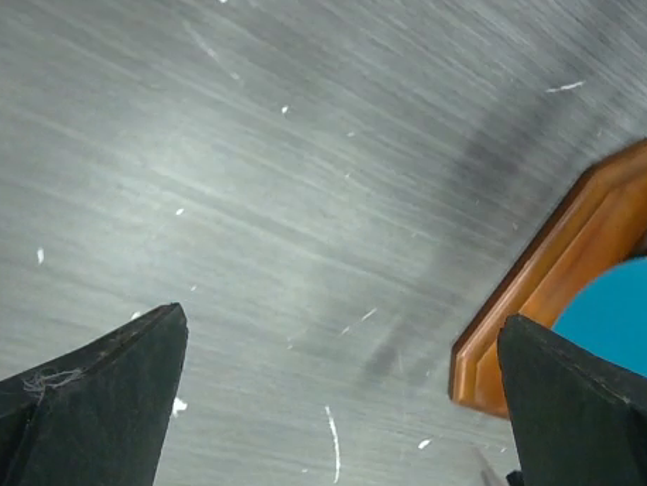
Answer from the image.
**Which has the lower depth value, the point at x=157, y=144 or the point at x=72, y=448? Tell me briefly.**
Going with the point at x=72, y=448.

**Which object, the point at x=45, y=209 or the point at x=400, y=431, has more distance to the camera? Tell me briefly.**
The point at x=400, y=431, I'd say.

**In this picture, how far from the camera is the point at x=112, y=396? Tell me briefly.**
Approximately 0.104 m.

